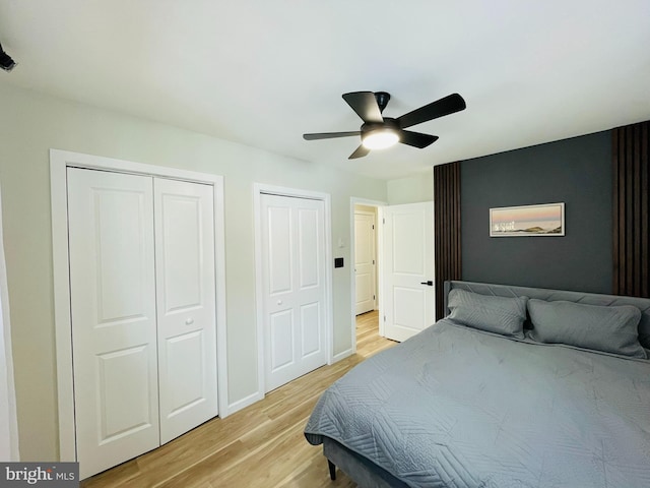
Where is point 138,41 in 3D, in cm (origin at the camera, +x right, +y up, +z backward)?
(-82, 89, -120)

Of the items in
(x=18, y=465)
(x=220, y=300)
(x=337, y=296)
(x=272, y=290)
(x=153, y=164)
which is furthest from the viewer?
(x=337, y=296)

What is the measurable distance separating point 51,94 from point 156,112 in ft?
1.73

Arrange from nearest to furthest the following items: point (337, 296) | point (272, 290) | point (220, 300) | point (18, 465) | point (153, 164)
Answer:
point (18, 465) → point (153, 164) → point (220, 300) → point (272, 290) → point (337, 296)

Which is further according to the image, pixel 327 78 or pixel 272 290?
pixel 272 290

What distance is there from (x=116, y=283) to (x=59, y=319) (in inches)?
13.2

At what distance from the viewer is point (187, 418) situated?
2162 mm

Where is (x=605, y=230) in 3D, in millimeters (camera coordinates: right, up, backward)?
(2470, 121, -2385)

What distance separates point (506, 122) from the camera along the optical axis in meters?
2.12

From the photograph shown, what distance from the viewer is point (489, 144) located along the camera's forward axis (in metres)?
2.64

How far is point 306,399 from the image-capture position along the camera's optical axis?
8.53 ft

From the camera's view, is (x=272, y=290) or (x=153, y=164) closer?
(x=153, y=164)

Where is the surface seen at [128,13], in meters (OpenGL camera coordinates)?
(-0.77, 0.90, -1.06)

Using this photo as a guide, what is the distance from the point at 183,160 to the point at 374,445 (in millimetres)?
2277

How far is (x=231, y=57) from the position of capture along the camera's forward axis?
1.31 metres

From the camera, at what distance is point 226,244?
2.36 metres

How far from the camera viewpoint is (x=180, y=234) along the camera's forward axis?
2.11 m

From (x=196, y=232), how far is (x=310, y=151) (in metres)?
1.30

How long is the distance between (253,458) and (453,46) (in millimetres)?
2734

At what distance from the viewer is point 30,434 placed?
5.11 feet

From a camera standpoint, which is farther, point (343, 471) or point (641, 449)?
point (343, 471)

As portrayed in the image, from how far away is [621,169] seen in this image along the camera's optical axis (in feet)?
7.49

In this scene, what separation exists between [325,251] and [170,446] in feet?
7.12
